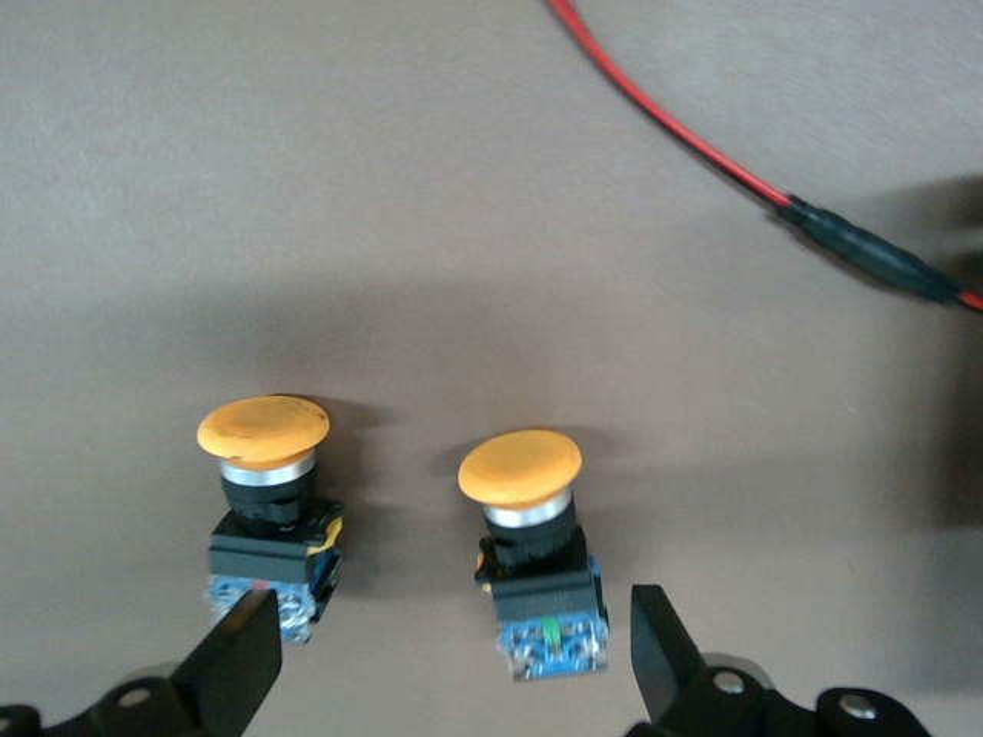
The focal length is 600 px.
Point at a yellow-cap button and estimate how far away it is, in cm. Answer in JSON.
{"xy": [519, 469], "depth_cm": 18.1}
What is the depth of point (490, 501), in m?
0.18
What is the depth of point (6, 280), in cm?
19.7
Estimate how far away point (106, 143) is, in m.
0.18
